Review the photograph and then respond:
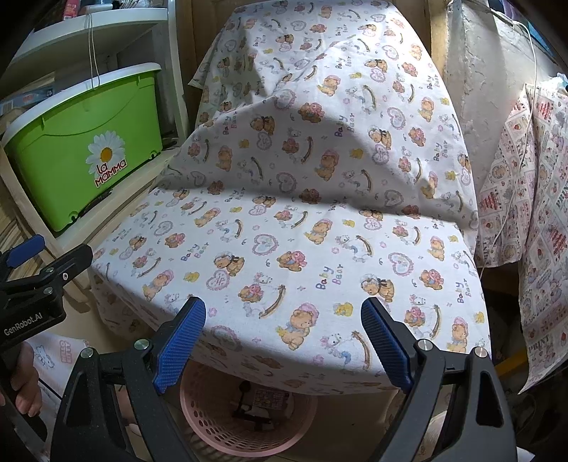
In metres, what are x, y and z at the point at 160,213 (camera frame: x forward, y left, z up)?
(0.336, 0.215, 0.046)

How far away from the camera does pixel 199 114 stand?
45.4cm

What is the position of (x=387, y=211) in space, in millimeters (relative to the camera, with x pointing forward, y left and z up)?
(307, -159, 42)

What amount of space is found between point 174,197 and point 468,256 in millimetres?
501

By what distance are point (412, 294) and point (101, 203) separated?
58.7cm

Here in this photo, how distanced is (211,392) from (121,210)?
0.455m

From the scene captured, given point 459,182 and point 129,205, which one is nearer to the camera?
point 459,182

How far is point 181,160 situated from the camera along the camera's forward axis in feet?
1.114

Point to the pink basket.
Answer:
[226, 431]

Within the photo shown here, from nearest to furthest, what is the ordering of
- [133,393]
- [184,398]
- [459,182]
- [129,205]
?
[133,393] < [459,182] < [184,398] < [129,205]

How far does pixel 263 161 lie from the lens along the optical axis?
32.1 centimetres

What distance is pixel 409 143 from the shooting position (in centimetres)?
26.0

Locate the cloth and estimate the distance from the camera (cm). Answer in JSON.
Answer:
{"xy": [301, 213], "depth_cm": 31.1}

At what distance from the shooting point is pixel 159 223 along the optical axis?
0.315m

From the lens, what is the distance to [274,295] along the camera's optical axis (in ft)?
0.697

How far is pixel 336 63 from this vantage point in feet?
0.829

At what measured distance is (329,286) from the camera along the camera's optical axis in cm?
21.7

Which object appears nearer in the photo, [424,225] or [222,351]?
[222,351]

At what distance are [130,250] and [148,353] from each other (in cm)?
27.7
